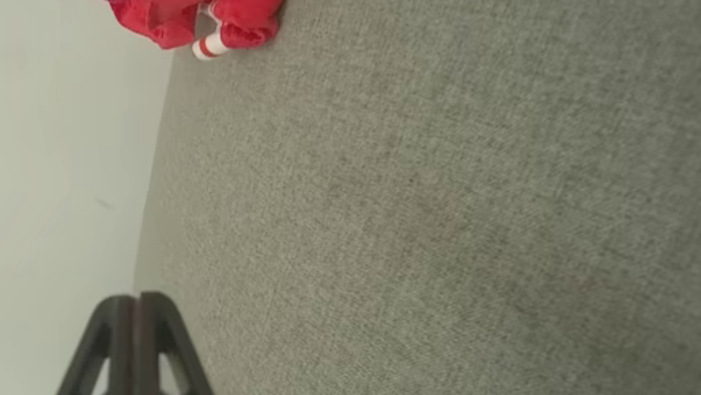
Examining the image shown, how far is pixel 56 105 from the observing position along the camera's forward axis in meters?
0.52

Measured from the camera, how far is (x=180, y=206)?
0.32 m

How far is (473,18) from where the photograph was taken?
0.17 meters

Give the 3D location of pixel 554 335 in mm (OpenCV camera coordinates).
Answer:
(38, 27, 142)

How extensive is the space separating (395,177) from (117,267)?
476 mm

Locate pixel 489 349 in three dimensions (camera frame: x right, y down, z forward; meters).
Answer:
(0.028, 0.032, 0.153)

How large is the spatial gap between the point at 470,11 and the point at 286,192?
85 millimetres

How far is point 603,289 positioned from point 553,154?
0.090 ft

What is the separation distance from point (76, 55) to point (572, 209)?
0.47 meters

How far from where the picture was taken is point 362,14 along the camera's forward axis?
7.96 inches

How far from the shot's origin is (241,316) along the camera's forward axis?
0.800 feet

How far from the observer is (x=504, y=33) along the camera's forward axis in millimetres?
159

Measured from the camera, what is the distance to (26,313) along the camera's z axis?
22.61 inches

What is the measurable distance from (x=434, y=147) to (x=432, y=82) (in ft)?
0.05

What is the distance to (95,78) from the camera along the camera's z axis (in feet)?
1.73

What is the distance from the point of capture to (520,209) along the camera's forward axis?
0.494ft

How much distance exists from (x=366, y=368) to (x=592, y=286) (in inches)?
2.61

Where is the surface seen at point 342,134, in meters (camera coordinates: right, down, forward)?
(-0.003, -0.018, 0.205)
